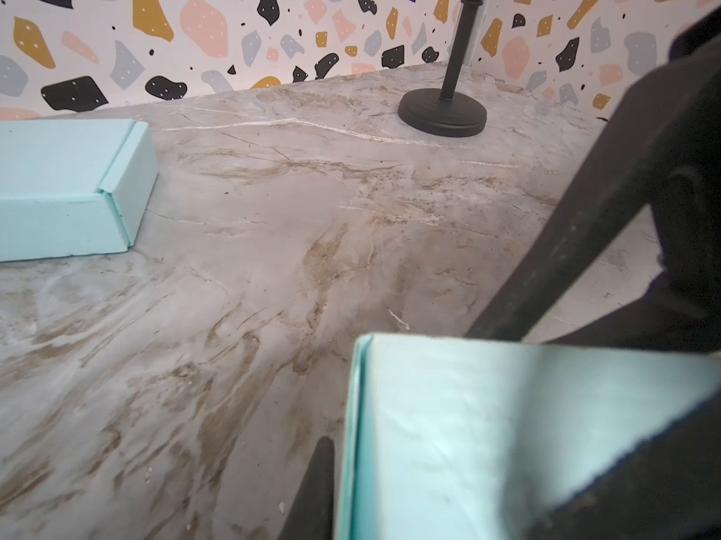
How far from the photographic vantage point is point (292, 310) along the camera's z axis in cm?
18.8

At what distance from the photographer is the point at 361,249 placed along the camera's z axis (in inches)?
9.13

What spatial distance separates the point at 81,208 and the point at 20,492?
13.9 centimetres

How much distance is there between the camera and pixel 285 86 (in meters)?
0.447

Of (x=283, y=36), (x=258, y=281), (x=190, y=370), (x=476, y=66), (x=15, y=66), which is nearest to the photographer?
(x=190, y=370)

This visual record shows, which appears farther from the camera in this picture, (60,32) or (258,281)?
(60,32)

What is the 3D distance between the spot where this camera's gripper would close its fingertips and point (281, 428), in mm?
62

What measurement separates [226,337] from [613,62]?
0.667 meters

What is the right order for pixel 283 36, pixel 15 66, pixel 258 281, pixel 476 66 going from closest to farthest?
pixel 258 281 < pixel 15 66 < pixel 283 36 < pixel 476 66

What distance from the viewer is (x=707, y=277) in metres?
0.075

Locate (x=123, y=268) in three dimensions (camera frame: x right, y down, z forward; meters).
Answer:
(-0.158, -0.001, 0.195)

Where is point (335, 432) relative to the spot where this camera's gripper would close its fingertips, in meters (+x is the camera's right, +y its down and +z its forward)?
(-0.007, 0.019, 0.052)

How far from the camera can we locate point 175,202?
24.6 cm

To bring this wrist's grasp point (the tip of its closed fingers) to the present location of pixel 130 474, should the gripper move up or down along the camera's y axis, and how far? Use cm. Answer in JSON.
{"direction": "down", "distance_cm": 2.7}

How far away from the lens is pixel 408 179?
1.010ft

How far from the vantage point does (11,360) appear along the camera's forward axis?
148 mm

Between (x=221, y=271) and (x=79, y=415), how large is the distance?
100mm

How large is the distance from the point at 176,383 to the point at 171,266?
8.3 centimetres

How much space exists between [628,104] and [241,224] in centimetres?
22.5

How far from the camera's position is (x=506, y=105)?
47.9 cm

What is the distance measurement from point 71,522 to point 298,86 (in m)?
0.484

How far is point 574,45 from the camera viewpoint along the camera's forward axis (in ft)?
1.758

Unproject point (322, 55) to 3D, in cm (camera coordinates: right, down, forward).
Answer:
(-6.4, -32.7, 51.0)

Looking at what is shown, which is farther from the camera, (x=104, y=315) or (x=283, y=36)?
(x=283, y=36)

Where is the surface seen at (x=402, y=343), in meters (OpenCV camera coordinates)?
(0.008, 0.014, 0.062)

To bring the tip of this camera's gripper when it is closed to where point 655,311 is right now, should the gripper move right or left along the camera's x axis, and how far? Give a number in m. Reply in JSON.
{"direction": "right", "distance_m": 0.086}

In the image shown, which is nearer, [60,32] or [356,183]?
[356,183]
